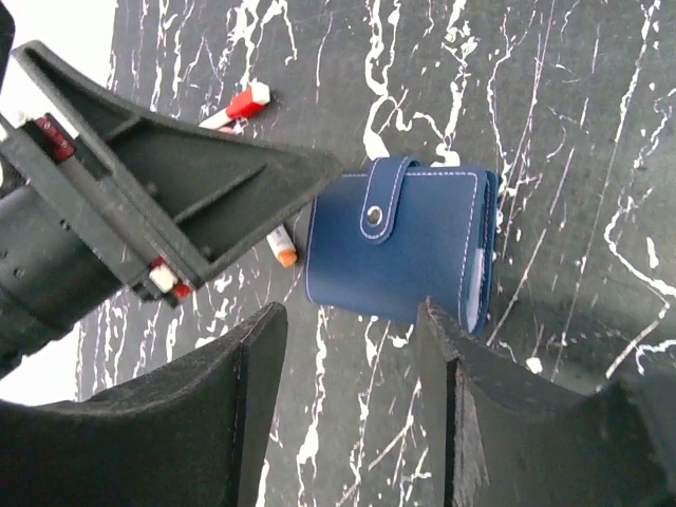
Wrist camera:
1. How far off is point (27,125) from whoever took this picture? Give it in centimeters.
That's 17.4 centimeters.
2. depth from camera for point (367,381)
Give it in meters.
Estimated at 0.253 meters.
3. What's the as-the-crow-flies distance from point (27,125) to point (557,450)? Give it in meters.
roughly 0.197 meters
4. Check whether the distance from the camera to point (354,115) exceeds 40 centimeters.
no
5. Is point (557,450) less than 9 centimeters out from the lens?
yes
